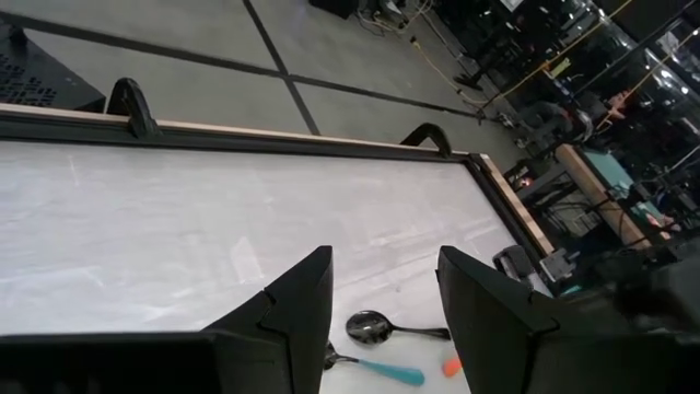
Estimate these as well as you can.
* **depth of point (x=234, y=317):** 6 centimetres
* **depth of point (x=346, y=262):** 45 centimetres
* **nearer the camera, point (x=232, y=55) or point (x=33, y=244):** point (x=33, y=244)
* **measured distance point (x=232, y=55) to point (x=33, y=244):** 205 centimetres
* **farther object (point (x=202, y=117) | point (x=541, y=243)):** point (x=202, y=117)
